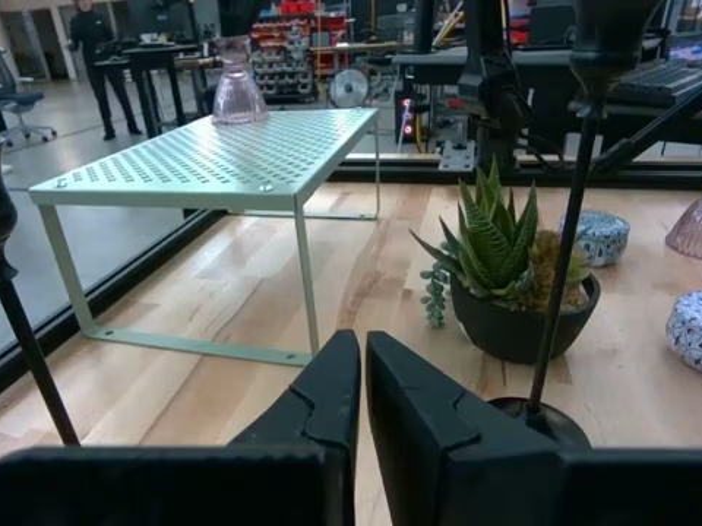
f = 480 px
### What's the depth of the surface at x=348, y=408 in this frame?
6.9 centimetres

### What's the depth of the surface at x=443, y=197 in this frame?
69.6 centimetres

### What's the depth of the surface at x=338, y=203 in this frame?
70.0 centimetres

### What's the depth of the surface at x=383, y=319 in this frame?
42.5 centimetres

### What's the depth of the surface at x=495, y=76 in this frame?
63.3 centimetres

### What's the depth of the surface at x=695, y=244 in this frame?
51.4 centimetres

